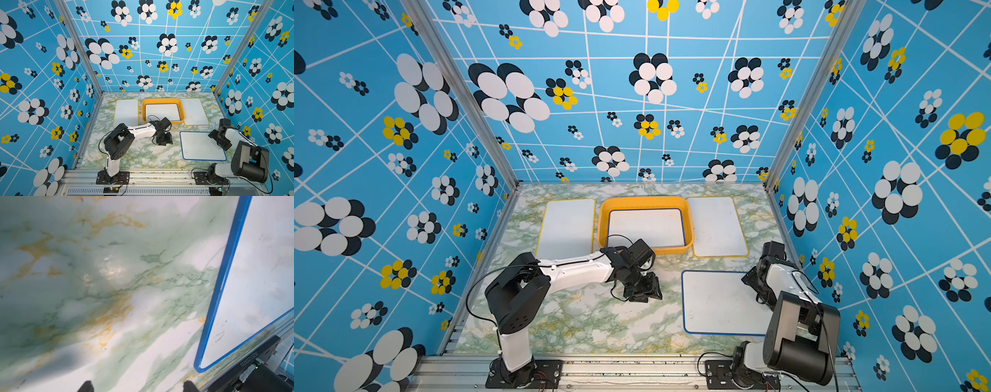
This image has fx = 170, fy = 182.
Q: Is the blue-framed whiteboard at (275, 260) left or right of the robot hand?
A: right
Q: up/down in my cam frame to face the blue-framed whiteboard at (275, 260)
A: up
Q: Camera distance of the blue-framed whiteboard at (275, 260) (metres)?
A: 0.178
